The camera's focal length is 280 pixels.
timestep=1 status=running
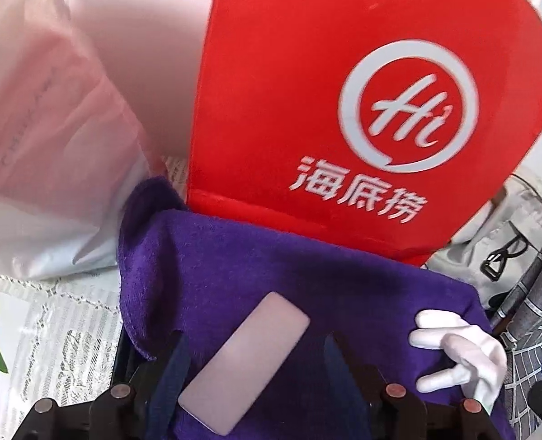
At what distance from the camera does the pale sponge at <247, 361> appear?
Around 12.0 centimetres.
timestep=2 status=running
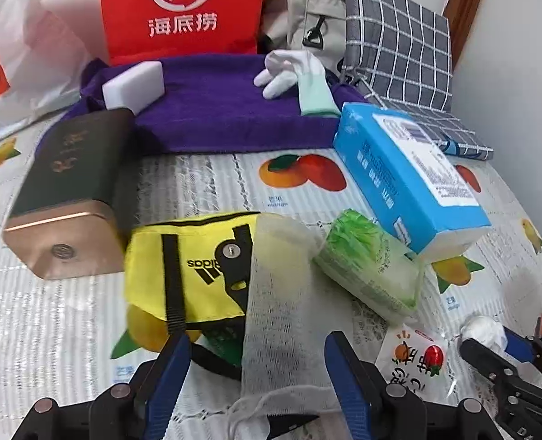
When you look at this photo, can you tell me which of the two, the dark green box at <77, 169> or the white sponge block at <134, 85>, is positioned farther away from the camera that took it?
Farther: the white sponge block
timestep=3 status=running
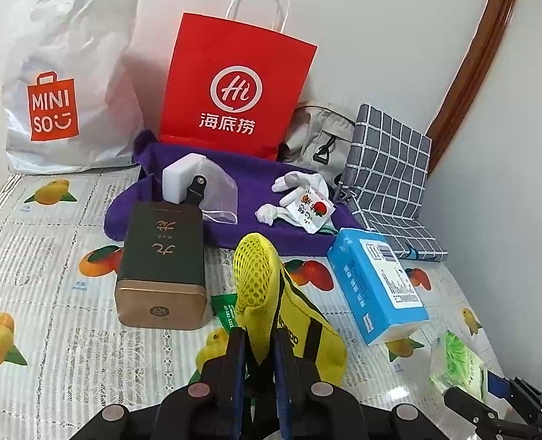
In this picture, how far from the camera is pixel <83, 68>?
The depth is 25.8 centimetres.
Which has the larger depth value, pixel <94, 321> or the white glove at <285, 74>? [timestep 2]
That's the white glove at <285, 74>.
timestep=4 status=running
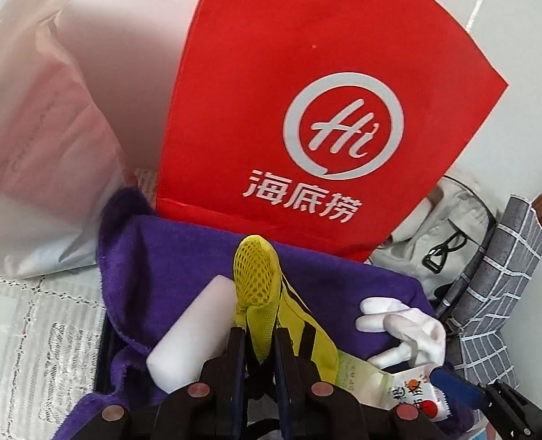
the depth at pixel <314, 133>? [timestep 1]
About 14.8 centimetres from the camera.
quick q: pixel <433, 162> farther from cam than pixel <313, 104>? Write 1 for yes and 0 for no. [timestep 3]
1
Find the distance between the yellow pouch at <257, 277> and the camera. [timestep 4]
Around 12.1 centimetres.
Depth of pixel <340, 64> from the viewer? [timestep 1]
The camera is 11.7 centimetres from pixel <340, 64>.
